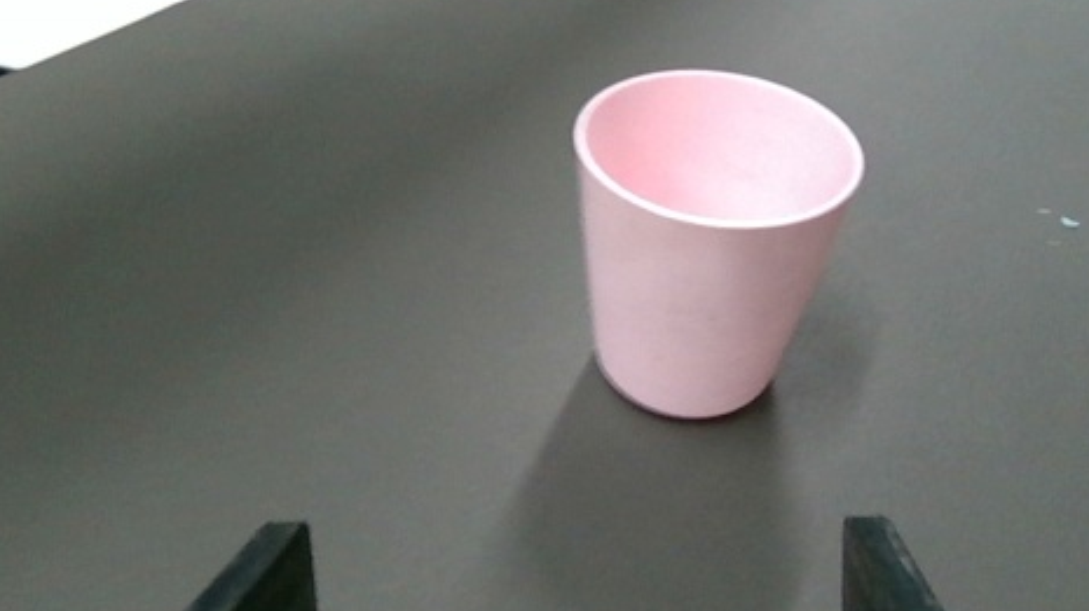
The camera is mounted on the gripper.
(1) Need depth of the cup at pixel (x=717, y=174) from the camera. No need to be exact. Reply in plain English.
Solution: The cup at pixel (x=717, y=174) lies at roughly 11 in from the camera.
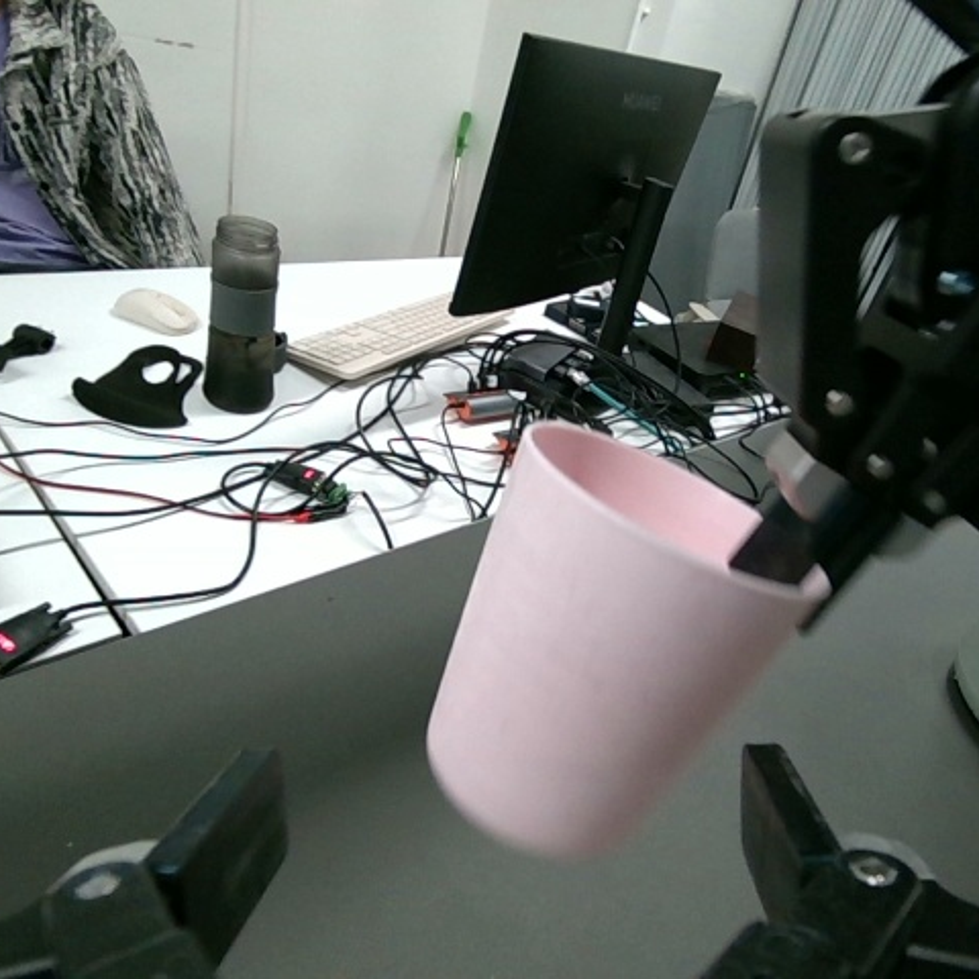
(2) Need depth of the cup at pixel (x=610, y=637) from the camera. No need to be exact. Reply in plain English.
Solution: The cup at pixel (x=610, y=637) lies at roughly 8 in from the camera.
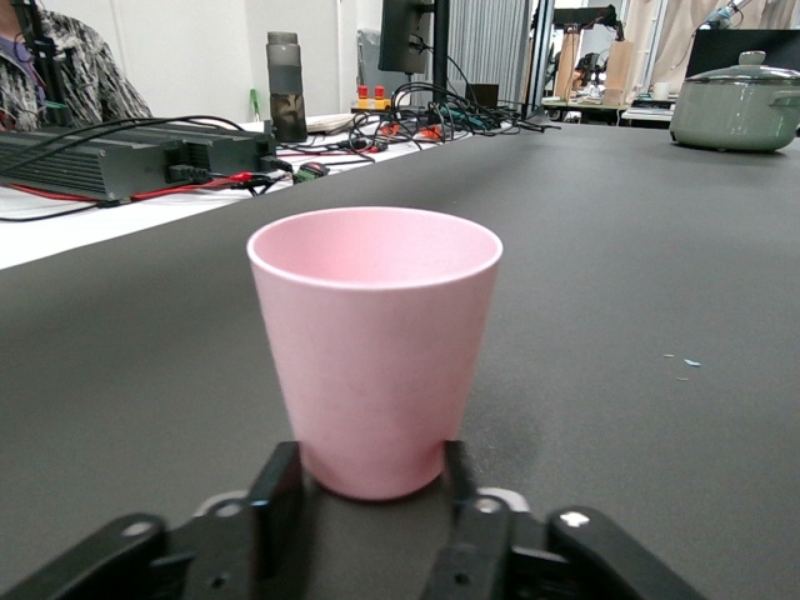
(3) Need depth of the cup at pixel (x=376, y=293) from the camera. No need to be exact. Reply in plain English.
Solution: The cup at pixel (x=376, y=293) lies at roughly 4 in from the camera.
